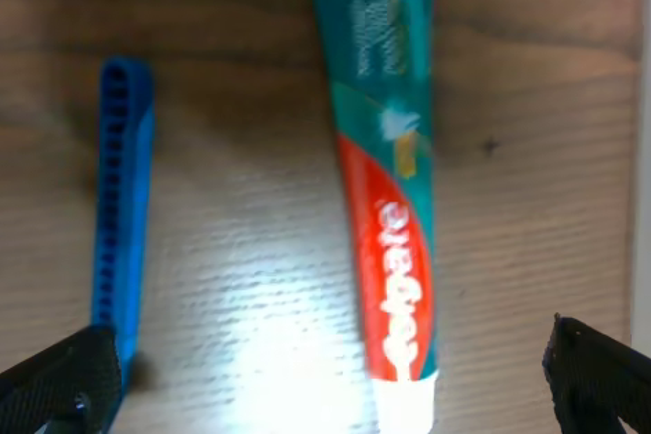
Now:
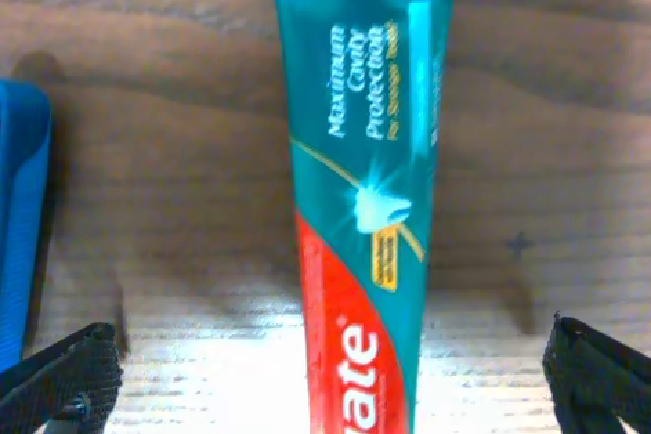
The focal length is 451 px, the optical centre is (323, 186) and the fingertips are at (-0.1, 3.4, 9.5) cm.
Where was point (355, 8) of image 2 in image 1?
out of view
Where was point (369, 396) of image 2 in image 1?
[405, 250]
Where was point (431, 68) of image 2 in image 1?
[425, 24]
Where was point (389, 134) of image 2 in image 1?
[399, 71]
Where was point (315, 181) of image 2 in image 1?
[352, 109]
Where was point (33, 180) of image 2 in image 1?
[146, 131]
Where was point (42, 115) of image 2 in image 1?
[150, 82]
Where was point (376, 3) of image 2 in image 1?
out of view
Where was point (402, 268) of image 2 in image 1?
[417, 161]
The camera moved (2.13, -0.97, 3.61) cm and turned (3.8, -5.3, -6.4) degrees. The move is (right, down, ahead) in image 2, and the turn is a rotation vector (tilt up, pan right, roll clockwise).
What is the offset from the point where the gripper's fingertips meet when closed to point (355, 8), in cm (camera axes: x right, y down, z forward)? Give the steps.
In image 1: out of view, so can't triangulate
Depth ≈ 7.7 cm
Right of the camera = (x − centre x) × depth ÷ focal length = (355 − 323) × 7.7 ÷ 451 = 0.5 cm
Down from the camera = (y − centre y) × depth ÷ focal length = (8 − 186) × 7.7 ÷ 451 = -3.0 cm
From the fingertips = (right, down, depth) − fingertips = (0.5, -3.0, 7.7) − (-0.1, 3.4, 9.5) = (0.6, -6.4, -1.8) cm
Between the fingers? no
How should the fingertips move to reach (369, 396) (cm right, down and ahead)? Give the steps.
In image 1: (405, 250)
Lens distortion: small
With the camera's turn undone = (405, 250) rotated by (-3.8, 5.3, 6.4) degrees = (441, 294)
Disparity in y = 294 − 396 = -102 px
Pixels from centre = 294 − 186 = 108 px
Depth = (focal length × move down − pixels from centre × move ahead) ÷ disparity = (451 × (-0.97) − 108 × 3.61) ÷ (-102) = (-437.47 − 389.88) ÷ (-102) = -827.35 ÷ (-102) = 8.1 cm
Right of the camera = (x − centre x) × depth ÷ focal length = (369 − 323) × 8.1 ÷ 451 = 0.8 cm
Down from the camera = (y − centre y) × depth ÷ focal length = (396 − 186) × 8.1 ÷ 451 = 3.8 cm
From the fingertips = (right, down, depth) − fingertips = (0.8, 3.8, 8.1) − (-0.1, 3.4, 9.5) = (0.9, 0.4, -1.4) cm
Between the fingers? yes
